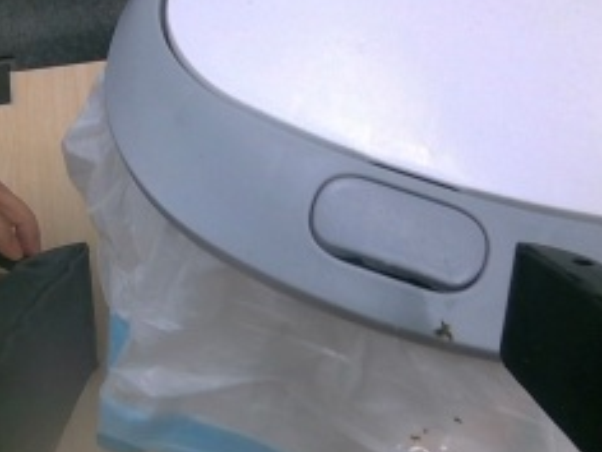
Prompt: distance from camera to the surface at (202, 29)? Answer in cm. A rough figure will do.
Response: 16 cm.

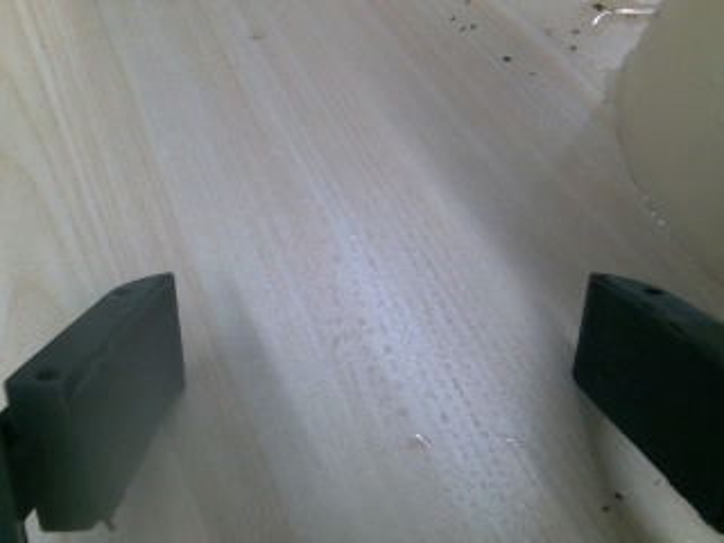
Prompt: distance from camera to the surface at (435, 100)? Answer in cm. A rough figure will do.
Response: 14 cm.

